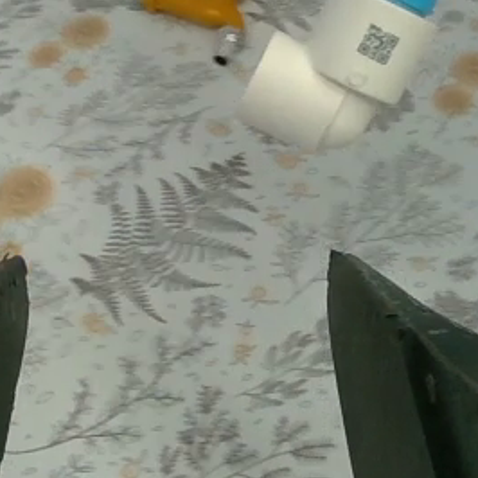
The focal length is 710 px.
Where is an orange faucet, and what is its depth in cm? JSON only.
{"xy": [214, 8], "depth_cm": 58.6}
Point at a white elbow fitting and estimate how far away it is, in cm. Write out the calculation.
Pixel: (313, 94)
Endpoints: (272, 40), (396, 102)
Apparent size = sqrt((396 - 272)^2 + (102 - 40)^2) = 139 px
Real size: about 4.6 cm
Distance = focal length * real size / apparent size = 710 * 4.6 / 139 = 23.5 cm
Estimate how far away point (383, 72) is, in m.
0.220
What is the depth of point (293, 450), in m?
0.398
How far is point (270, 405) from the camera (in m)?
0.414
